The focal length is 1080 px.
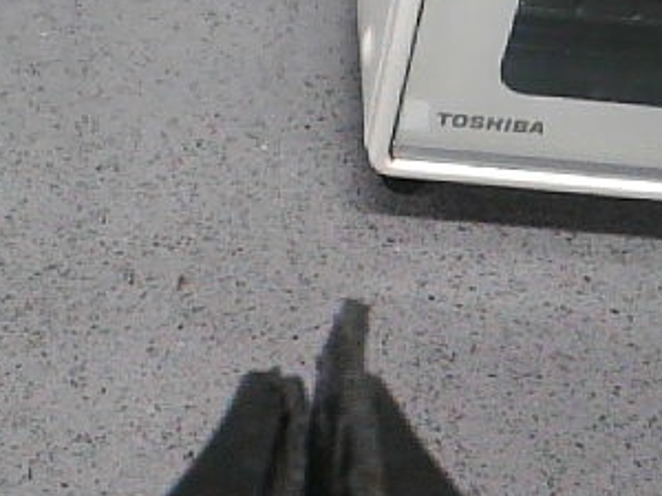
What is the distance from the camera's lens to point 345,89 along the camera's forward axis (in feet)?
1.648

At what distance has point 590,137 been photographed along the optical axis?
0.408m

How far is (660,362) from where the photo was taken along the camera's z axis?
40.2cm

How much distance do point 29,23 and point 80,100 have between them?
0.065m

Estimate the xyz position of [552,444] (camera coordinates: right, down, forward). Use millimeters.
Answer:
(75, 66, 370)

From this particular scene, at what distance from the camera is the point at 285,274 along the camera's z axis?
0.411 m

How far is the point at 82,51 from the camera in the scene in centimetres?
49.7

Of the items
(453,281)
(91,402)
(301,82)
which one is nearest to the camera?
(91,402)

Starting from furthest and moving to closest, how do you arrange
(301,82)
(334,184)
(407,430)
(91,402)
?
(301,82)
(334,184)
(91,402)
(407,430)

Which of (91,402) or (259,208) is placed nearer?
(91,402)

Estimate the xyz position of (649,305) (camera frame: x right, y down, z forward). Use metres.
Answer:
(0.124, 0.022, 0.423)

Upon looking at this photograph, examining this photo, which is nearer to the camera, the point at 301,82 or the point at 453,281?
the point at 453,281

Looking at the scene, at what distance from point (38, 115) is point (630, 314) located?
0.844ft

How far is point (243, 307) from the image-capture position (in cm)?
39.6

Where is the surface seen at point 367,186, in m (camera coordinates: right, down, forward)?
(0.015, -0.026, 0.454)

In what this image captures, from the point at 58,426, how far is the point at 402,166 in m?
0.158

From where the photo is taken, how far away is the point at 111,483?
0.339 meters

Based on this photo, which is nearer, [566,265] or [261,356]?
[261,356]

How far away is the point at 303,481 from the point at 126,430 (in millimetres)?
248

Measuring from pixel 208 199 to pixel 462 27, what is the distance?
12.7 centimetres

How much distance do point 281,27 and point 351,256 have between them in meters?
0.161

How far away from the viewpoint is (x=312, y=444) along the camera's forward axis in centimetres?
12.4

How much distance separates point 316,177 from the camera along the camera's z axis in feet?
1.488
